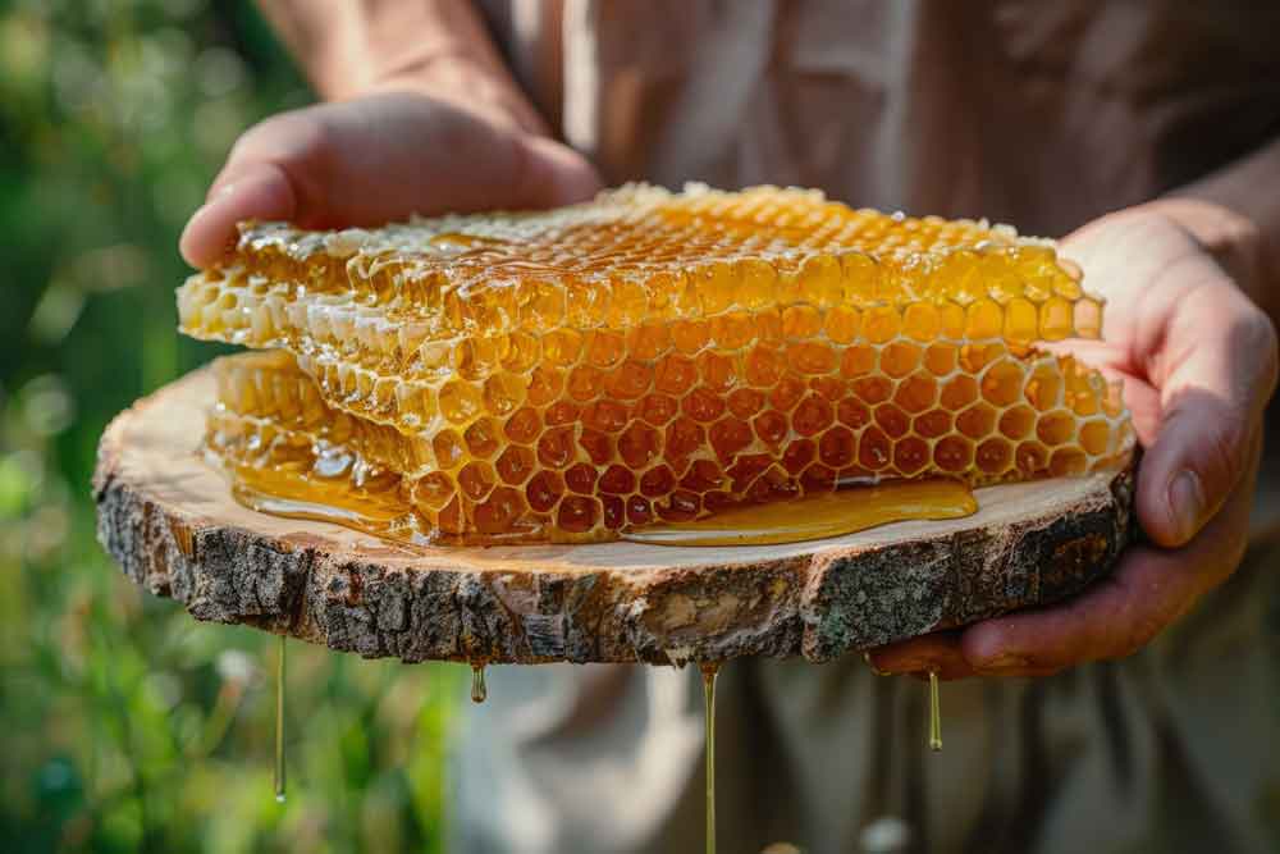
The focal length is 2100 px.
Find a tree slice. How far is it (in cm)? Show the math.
Position in the image: (593, 578)
Edges: (101, 539), (1107, 570)
Size in pixels = √((1107 − 101)² + (570 − 539)²) = 1006 px
True size ≈ 27.0 cm
Distance = focal length × true size / size in pixels = 2100 × 27.0 / 1006 = 56.4 cm
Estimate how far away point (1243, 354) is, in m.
0.650
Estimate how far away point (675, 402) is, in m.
0.604
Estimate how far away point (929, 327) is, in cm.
61.8
